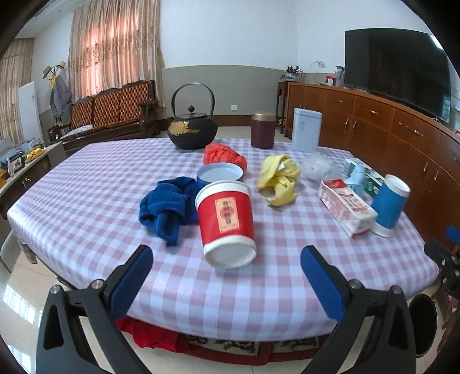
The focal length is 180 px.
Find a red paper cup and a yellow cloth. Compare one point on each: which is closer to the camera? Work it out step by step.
Red paper cup: pixel (226, 221), depth ~ 16.9 cm
Yellow cloth: pixel (279, 180), depth ~ 29.5 cm
Depths: 16.9 < 29.5
Closer: red paper cup
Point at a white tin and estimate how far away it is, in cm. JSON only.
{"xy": [306, 130], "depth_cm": 44.2}
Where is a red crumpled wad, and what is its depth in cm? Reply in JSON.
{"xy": [224, 154], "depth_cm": 33.8}
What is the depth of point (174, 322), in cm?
15.0
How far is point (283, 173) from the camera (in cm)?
29.2
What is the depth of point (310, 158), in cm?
31.6
